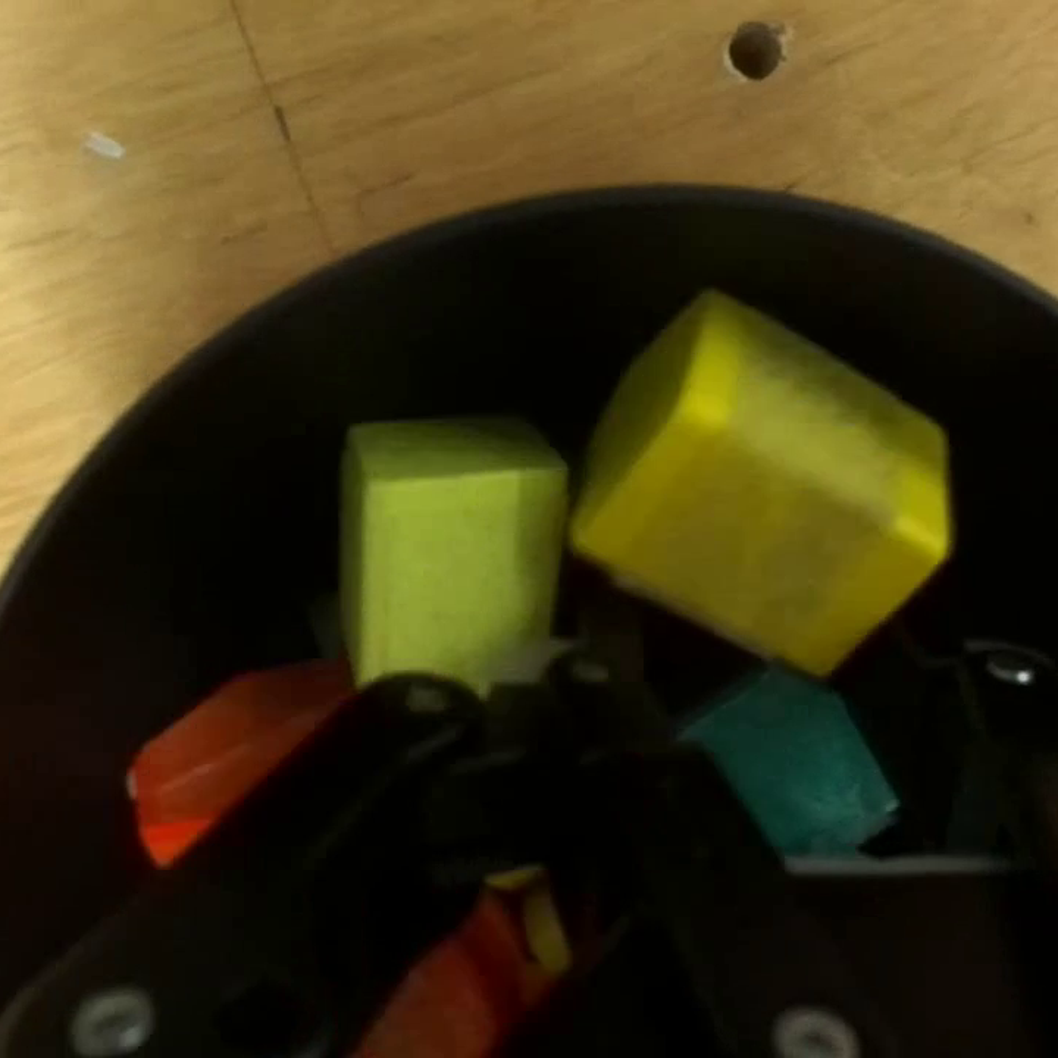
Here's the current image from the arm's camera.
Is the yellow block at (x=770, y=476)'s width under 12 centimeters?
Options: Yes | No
Yes
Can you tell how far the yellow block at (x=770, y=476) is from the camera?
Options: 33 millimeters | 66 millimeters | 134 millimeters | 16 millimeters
134 millimeters
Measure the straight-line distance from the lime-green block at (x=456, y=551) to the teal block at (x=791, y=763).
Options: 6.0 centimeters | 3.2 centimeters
6.0 centimeters
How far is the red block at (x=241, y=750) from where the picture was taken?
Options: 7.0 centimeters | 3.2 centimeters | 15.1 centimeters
15.1 centimeters
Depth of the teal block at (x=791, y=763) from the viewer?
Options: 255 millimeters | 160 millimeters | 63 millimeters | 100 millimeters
160 millimeters
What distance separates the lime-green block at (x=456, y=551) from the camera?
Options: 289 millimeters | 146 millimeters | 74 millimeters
146 millimeters
